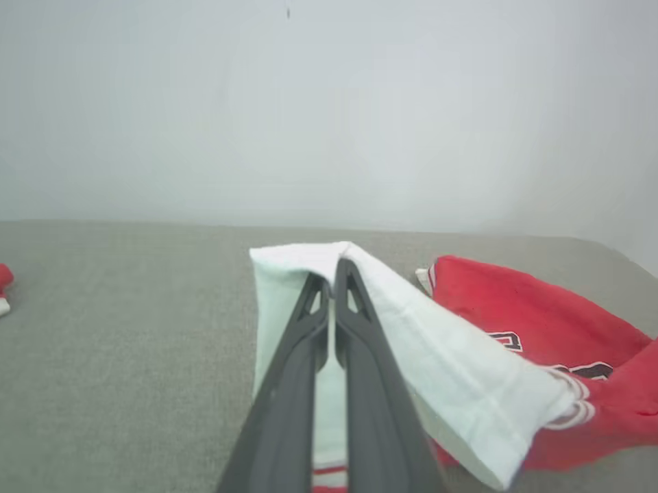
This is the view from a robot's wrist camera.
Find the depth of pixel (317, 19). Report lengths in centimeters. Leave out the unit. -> 46.5
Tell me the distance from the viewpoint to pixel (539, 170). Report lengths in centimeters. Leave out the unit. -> 68.6
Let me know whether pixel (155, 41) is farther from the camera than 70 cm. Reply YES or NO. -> NO
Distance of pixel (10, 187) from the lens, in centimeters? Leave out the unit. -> 47.3
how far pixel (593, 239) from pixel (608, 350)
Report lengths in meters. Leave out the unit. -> 0.672
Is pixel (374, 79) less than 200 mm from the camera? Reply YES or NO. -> NO
